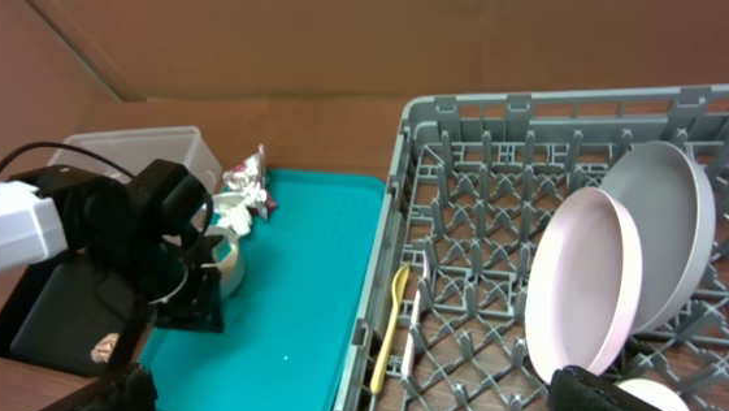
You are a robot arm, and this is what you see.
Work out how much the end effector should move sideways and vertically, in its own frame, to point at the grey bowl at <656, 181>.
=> You'd move 0.288 meters to the right and 0.050 meters down.
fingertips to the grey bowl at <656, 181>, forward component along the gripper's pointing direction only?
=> Around 0.311 meters forward.
